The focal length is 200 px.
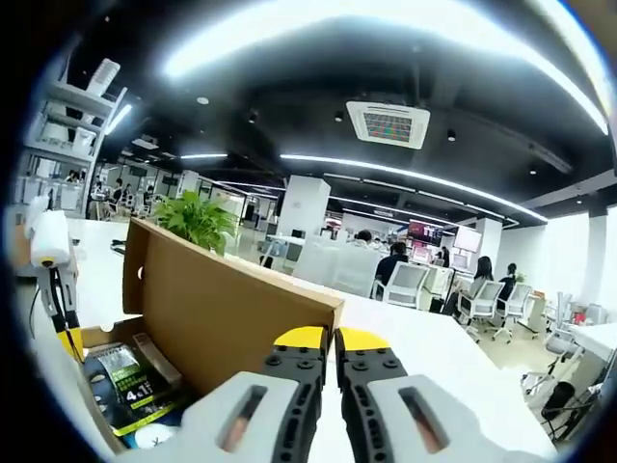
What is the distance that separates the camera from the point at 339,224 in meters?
5.086

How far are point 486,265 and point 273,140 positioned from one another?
163.10 inches

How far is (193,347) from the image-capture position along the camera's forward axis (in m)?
0.192

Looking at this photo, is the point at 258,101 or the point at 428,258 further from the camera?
the point at 428,258

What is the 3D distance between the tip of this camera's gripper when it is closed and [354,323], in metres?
0.583

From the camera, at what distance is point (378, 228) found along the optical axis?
488.8 centimetres

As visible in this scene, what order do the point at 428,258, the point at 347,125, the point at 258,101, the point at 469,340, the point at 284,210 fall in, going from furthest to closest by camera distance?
the point at 284,210
the point at 428,258
the point at 347,125
the point at 258,101
the point at 469,340

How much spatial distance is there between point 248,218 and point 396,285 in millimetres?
3872

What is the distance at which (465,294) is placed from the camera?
2.293 meters

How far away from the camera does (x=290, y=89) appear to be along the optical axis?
79.05 inches

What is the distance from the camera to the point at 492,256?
4.209m

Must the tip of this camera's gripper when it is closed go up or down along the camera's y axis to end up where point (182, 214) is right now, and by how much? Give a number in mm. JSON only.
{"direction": "up", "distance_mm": 126}

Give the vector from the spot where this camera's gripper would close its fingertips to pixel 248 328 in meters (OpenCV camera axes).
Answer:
(-0.080, 0.030, 0.034)

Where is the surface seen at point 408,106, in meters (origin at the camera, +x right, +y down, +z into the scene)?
(0.896, -1.368, 1.706)

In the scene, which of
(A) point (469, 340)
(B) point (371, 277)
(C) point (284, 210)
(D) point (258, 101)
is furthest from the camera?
(C) point (284, 210)

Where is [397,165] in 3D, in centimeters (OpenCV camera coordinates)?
(140.1, -132.6, 352.7)

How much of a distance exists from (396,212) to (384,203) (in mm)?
400

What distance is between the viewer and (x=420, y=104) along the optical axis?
5.853 feet

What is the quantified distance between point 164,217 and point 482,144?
3.360 metres

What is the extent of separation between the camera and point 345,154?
3.627 m

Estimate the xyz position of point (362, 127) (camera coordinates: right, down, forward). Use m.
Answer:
(0.501, -1.417, 2.382)

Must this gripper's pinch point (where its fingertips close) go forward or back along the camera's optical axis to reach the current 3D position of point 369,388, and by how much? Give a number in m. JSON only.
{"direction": "back", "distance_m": 0.074}

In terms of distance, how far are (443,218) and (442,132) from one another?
3.157 meters

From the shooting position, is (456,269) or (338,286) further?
(456,269)

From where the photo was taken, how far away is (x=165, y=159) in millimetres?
4158

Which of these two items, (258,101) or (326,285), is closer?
(326,285)

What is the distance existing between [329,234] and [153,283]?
4900 mm
